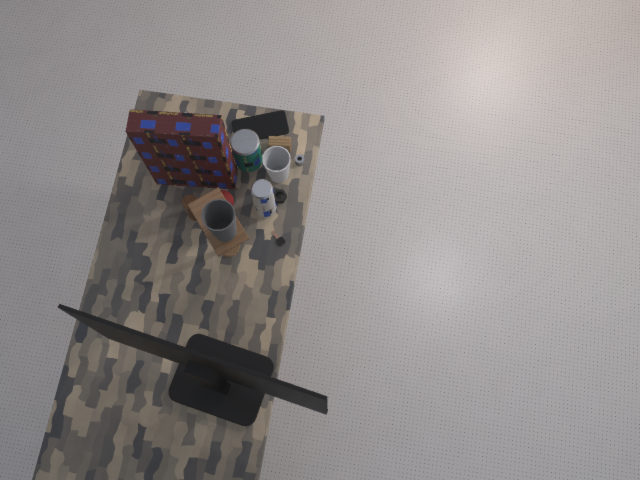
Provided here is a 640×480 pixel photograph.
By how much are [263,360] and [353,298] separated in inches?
28.98

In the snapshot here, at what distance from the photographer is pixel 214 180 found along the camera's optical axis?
5.895 feet

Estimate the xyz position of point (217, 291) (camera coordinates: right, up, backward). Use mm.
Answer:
(-255, -128, -1761)

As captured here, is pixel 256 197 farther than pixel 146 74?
No

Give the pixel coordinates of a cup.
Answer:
(219, 219)

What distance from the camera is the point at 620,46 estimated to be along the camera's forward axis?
8.782 ft

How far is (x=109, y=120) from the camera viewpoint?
8.543ft

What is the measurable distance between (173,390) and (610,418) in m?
1.411

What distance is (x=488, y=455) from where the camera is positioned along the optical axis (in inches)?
87.38

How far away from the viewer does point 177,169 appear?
174.8 centimetres

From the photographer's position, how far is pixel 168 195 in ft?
6.047

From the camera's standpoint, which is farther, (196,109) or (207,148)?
(196,109)

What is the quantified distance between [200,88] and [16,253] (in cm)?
88.1

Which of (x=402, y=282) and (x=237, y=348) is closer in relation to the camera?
(x=237, y=348)

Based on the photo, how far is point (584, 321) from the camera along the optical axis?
234.9 cm

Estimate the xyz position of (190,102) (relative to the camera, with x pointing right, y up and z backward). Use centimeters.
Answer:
(-35.3, 37.5, -192.8)

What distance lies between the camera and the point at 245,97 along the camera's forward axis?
262.7cm

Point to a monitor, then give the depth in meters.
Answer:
(212, 371), 1.421 meters

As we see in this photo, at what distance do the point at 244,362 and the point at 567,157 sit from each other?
4.860ft
